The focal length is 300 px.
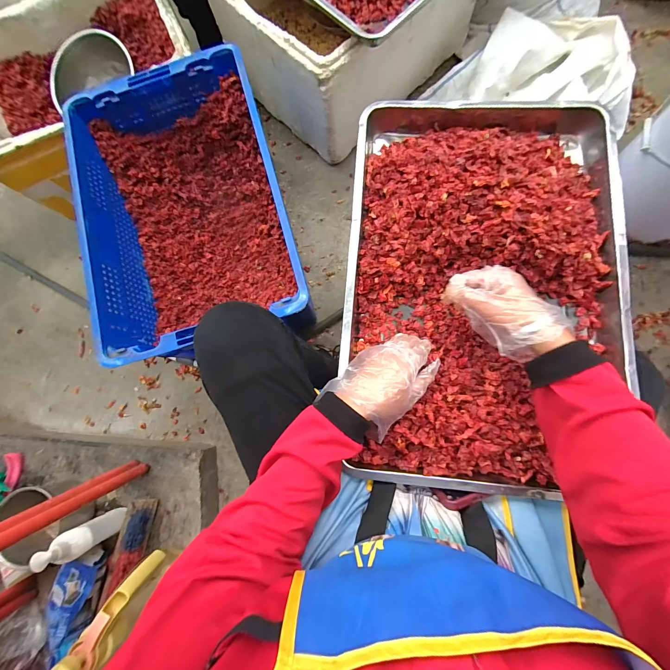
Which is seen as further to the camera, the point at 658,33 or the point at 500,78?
the point at 658,33

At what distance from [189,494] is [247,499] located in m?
0.517

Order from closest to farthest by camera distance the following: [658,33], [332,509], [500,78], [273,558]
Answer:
[273,558] → [332,509] → [500,78] → [658,33]

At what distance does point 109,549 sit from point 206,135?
103.0cm

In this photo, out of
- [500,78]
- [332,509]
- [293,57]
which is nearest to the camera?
[332,509]

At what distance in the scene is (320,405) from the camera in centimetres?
36.2

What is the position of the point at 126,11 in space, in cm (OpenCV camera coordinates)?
(-60.0, -93.0, 87.4)

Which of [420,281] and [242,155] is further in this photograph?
[242,155]

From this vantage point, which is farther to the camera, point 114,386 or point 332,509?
point 114,386

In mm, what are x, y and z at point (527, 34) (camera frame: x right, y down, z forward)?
(513, -800, 810)

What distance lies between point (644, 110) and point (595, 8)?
1.079 feet

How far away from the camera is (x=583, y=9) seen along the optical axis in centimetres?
88.6

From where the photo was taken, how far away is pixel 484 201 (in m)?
0.420

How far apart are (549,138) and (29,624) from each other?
4.655ft

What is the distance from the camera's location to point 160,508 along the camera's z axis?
0.727m

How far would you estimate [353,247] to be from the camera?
18.20 inches

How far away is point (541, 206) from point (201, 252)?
824 mm

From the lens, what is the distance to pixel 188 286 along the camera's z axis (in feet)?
2.759

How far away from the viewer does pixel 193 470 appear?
0.738 meters

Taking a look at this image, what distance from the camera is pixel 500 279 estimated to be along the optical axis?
353 millimetres

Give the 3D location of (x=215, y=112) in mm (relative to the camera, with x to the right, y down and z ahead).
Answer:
(-305, -568, 777)

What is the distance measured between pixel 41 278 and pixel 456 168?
156.2 centimetres

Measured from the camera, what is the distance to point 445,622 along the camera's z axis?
171 mm
